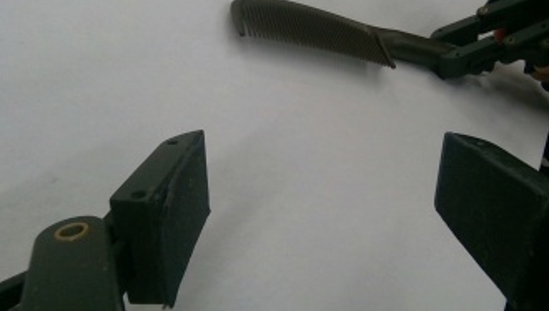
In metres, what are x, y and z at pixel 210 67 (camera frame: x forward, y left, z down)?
(0.192, 0.034, -0.047)

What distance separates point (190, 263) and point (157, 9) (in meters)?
0.138

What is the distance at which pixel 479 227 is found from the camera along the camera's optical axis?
0.284 ft

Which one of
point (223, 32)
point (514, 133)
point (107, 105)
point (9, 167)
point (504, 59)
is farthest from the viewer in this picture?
point (514, 133)

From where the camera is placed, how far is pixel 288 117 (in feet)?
0.642

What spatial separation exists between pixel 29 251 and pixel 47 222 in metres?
0.011

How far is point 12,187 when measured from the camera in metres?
0.127

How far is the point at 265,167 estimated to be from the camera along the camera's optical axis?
0.173 m

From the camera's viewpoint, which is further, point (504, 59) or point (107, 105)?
point (504, 59)

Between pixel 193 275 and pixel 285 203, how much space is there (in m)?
0.052

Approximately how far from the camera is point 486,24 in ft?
0.918

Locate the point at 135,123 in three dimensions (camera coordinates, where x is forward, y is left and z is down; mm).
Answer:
(158, 60, -14)

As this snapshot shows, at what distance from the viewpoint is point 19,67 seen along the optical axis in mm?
150

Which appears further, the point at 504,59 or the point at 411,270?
the point at 504,59

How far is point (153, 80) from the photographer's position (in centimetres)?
17.3

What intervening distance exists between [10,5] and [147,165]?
139 mm

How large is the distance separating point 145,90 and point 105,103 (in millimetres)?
19

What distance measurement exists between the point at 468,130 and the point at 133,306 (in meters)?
0.245

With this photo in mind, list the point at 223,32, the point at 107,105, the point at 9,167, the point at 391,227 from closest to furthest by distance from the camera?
the point at 9,167 → the point at 107,105 → the point at 391,227 → the point at 223,32

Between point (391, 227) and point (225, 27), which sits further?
point (225, 27)

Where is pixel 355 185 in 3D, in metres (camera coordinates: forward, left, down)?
(0.190, -0.043, 0.016)

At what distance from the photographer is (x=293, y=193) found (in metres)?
0.172

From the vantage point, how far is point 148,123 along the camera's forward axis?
16.1 centimetres
